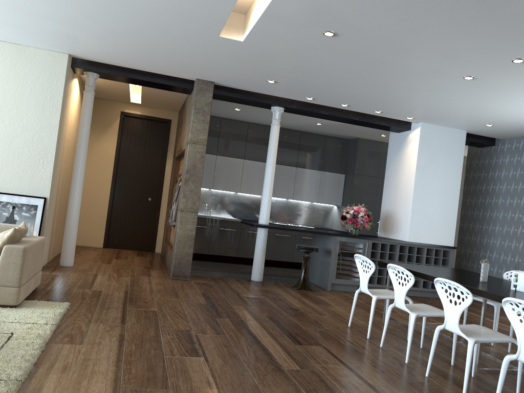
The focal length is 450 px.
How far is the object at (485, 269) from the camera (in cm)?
466.7
